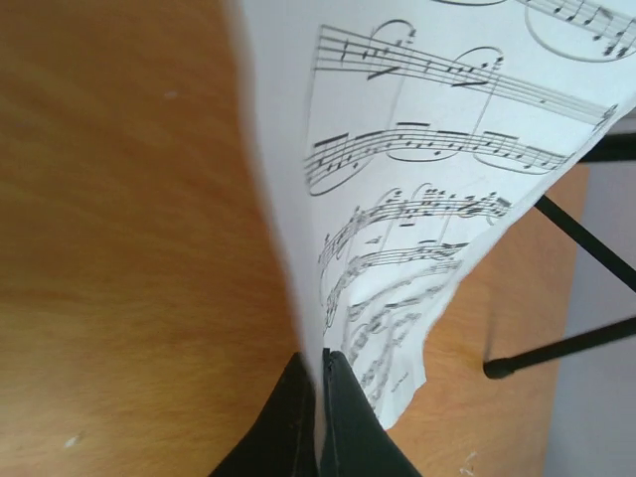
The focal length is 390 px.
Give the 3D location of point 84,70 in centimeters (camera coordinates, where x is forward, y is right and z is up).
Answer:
(10.9, -6.5, 4.7)

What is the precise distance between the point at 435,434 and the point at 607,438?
50.5 cm

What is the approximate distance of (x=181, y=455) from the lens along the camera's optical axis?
0.459 feet

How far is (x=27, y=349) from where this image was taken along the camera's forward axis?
103 millimetres

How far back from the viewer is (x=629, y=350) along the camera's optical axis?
62.4 centimetres

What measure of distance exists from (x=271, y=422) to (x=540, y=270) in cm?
54.2

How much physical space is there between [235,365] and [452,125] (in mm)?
121

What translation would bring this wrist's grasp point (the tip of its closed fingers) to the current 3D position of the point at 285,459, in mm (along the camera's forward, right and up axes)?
(-39, -5, 1)

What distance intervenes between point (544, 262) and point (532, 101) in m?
0.459

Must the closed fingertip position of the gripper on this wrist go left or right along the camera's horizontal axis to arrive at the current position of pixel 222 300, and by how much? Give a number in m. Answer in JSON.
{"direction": "left", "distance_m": 0.036}

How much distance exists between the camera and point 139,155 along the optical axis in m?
0.121

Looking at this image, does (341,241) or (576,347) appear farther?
(576,347)

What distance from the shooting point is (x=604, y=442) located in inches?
24.04

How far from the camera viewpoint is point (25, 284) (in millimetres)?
102

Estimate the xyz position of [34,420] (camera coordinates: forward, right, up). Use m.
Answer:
(0.106, -0.077, -0.051)

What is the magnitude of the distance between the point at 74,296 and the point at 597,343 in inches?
13.59

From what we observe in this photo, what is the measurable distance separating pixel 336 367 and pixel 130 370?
7.8 cm

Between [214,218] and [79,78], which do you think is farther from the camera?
[214,218]

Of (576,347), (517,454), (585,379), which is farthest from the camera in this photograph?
(585,379)

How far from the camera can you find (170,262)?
0.431 ft

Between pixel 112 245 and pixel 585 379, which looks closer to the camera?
pixel 112 245

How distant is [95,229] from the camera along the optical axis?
114 mm

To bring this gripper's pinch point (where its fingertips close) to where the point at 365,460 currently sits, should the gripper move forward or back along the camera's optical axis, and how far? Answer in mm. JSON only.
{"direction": "back", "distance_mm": 40}

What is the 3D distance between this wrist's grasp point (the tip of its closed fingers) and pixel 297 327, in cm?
8.4

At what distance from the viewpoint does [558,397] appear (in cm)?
65.8

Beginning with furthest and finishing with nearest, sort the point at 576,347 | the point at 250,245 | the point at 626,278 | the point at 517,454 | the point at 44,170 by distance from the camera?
the point at 517,454 → the point at 576,347 → the point at 626,278 → the point at 250,245 → the point at 44,170

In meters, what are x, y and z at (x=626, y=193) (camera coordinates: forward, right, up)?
(0.689, 0.558, 0.076)
